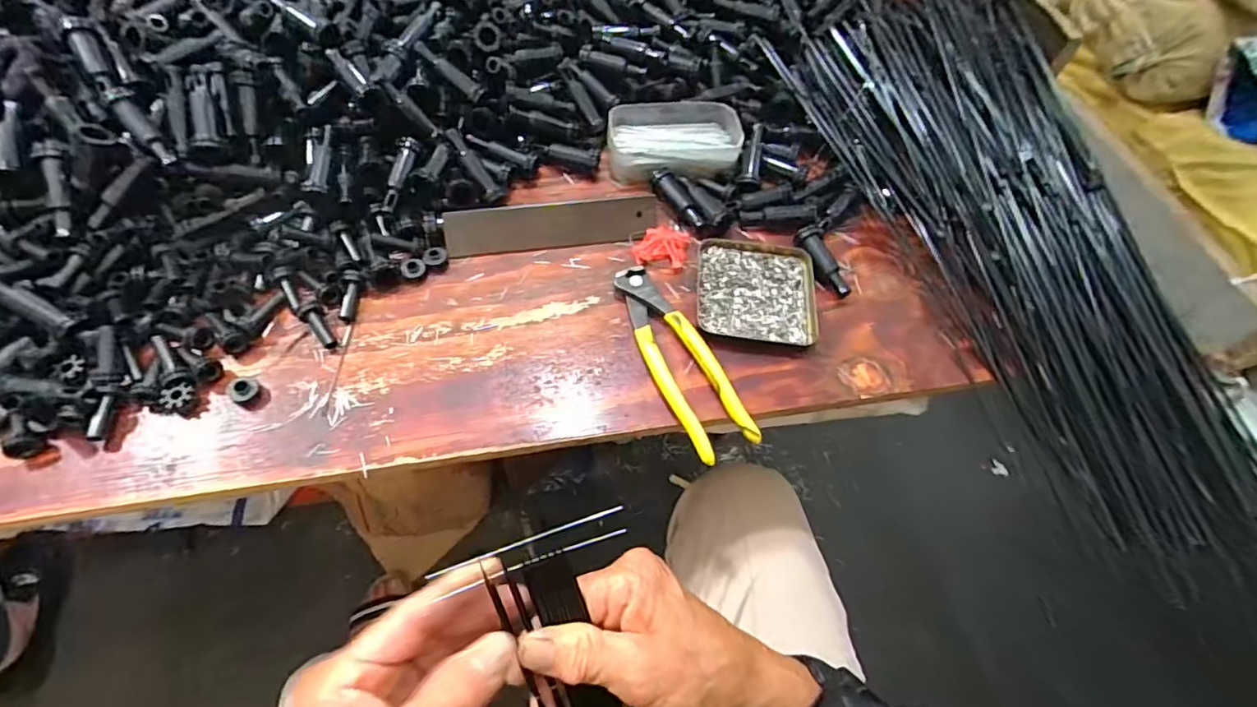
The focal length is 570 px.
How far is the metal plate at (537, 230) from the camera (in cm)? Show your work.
Edge pixels: (444, 235), (657, 215)
Real span across the view ≈ 17.9 cm
Apparent span = √((657 − 444)² + (235 − 215)²) = 214 px
Depth = focal length × real span / apparent span = 570 × 17.9 / 214 = 47.7 cm
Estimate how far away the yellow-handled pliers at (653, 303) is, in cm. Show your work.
Edge pixels: (613, 282), (715, 454)
Real span across the view ≈ 15.1 cm
Apparent span = √((715 − 613)² + (454 − 282)²) = 200 px
Depth = focal length × real span / apparent span = 570 × 15.1 / 200 = 43.0 cm
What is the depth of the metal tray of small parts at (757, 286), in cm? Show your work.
Edge pixels: (695, 292), (814, 292)
Real span across the view ≈ 9.8 cm
Apparent span = 814 − 695 = 119 px
Depth = focal length × real span / apparent span = 570 × 9.8 / 119 = 46.9 cm
